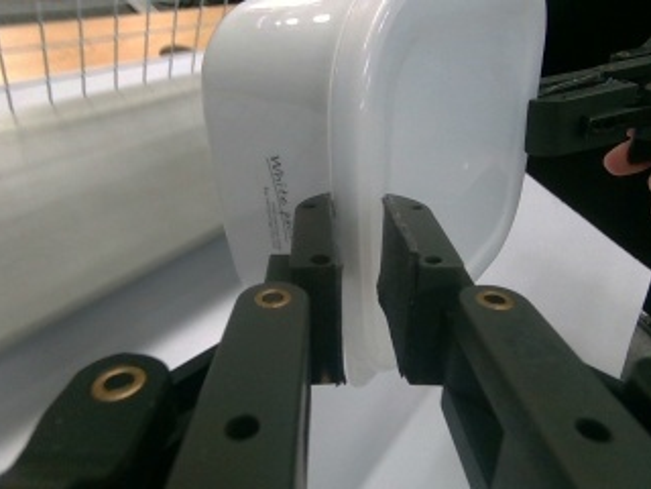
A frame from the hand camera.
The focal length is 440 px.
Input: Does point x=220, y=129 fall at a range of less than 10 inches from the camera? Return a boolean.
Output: true
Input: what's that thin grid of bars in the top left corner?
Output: a wire mesh
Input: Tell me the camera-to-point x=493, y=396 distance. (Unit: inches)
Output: about 2.4 inches
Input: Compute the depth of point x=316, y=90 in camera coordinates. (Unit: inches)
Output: about 4.8 inches
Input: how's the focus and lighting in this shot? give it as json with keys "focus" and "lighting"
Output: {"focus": "a bit soft", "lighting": "bright with shiny reflections"}
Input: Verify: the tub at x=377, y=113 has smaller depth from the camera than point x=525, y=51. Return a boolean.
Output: true
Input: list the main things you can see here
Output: white plastic container, black gripper fingers, wire mesh, white surface, part of a hand
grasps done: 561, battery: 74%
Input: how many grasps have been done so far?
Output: 561 grasps
